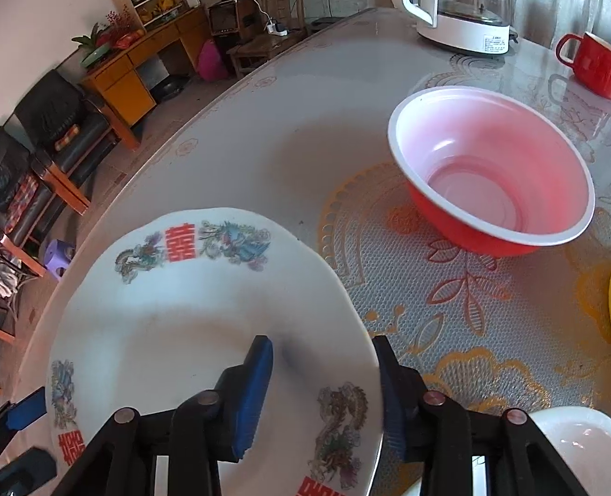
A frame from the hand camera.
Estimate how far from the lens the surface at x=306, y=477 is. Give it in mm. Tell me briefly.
Approximately 87 millimetres.

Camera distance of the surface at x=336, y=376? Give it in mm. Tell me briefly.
Close to 101 millimetres.

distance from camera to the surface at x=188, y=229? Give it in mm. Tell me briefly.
Depth: 147 millimetres.

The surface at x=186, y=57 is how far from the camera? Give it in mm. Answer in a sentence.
It's 2106 millimetres away.

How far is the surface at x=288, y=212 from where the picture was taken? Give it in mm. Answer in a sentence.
The depth is 194 millimetres.

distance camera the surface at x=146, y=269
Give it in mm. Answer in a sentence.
The surface at x=146, y=269 sits about 151 millimetres away.

